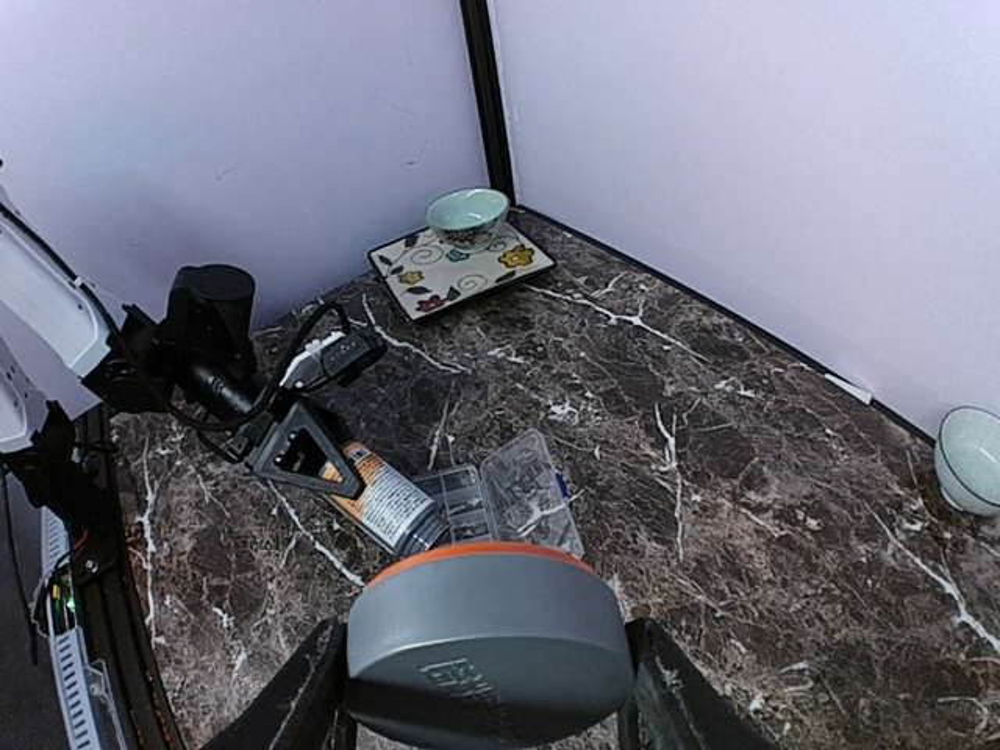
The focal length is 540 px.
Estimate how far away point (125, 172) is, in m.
0.54
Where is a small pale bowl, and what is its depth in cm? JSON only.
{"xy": [463, 217], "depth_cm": 75.0}
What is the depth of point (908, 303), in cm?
40.2
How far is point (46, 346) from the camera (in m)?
0.57
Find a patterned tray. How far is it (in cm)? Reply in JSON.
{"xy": [432, 277], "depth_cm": 71.5}
